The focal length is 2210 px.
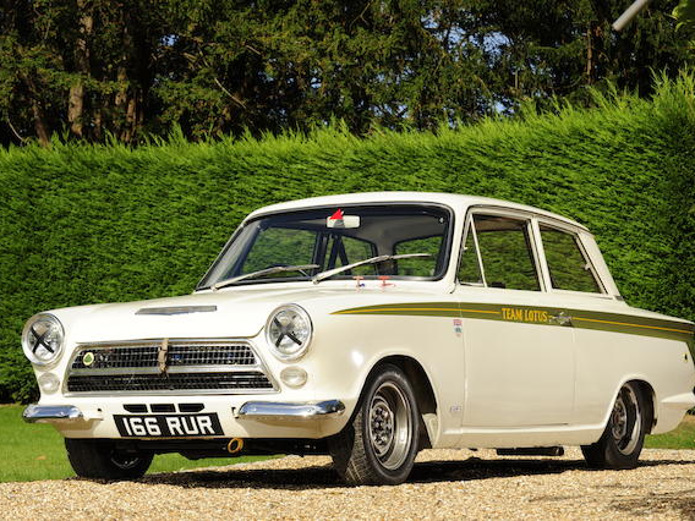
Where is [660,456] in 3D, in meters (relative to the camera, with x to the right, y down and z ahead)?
(2.81, 1.77, 19.89)

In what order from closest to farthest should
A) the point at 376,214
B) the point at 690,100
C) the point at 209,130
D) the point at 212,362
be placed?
the point at 212,362
the point at 376,214
the point at 690,100
the point at 209,130

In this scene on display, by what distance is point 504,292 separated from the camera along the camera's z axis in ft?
48.0

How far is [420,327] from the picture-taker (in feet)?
42.3

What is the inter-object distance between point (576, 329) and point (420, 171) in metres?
11.2

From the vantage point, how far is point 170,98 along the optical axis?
4762 cm

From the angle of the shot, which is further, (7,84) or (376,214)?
(7,84)

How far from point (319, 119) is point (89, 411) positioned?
122ft

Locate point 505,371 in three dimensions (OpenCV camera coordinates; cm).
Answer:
(102, 71, 1421)

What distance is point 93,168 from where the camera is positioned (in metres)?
30.3

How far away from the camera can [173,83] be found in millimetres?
48297

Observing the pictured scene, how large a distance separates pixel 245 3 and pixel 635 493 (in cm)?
3973

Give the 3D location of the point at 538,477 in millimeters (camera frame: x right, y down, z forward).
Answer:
(1264, 1434, 14600)

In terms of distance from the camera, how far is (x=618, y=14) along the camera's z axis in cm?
5199

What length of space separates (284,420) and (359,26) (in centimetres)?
4051

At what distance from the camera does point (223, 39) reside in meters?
47.9

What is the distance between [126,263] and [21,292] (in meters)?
1.86

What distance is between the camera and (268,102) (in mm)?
53439

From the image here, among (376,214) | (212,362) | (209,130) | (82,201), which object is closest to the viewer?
(212,362)

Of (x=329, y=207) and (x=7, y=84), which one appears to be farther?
(x=7, y=84)

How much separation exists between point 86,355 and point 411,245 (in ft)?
8.47

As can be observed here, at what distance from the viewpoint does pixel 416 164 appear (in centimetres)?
2685

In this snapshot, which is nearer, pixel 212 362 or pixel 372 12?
pixel 212 362
